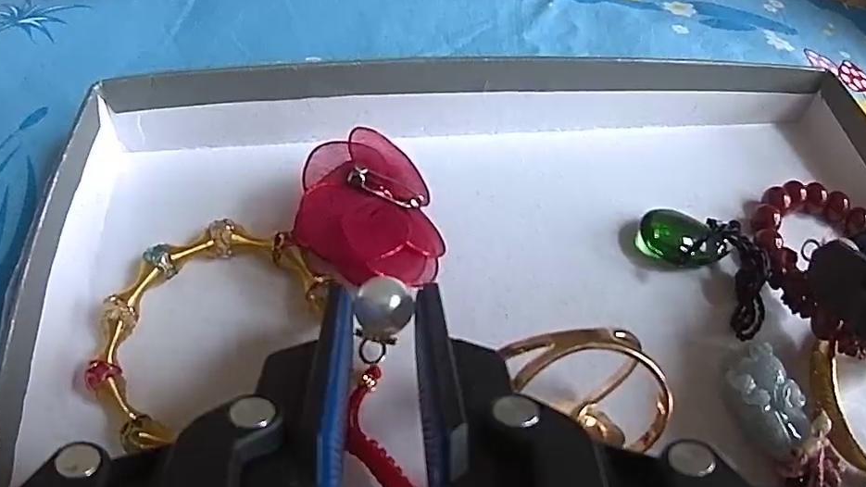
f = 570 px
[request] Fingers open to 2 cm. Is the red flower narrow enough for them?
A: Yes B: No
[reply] B
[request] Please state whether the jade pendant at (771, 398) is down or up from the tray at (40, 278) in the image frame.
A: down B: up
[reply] A
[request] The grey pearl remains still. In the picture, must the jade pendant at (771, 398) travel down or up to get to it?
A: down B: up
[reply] B
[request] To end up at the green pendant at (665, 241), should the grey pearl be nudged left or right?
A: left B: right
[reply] B
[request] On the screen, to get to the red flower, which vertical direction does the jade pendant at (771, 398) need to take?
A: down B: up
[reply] B
